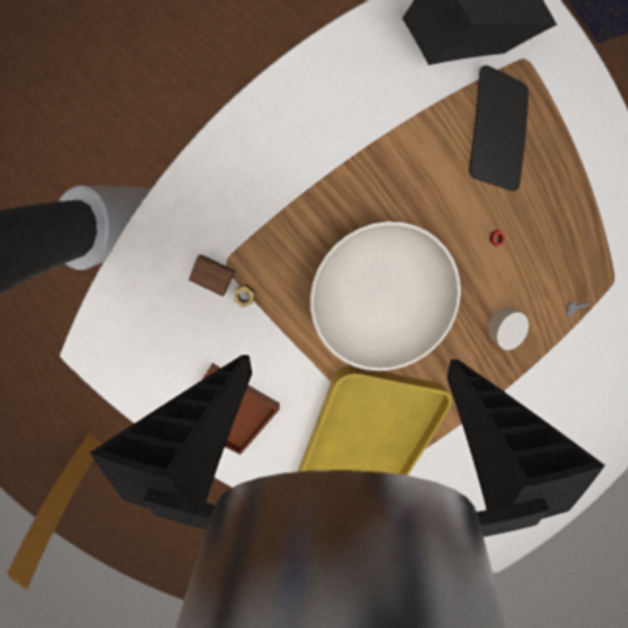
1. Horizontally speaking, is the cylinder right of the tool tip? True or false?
true
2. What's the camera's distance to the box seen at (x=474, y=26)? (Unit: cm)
roughly 15.2 centimeters
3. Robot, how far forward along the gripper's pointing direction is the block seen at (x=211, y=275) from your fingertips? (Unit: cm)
roughly 13.2 centimeters
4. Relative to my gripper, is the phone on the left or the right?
right
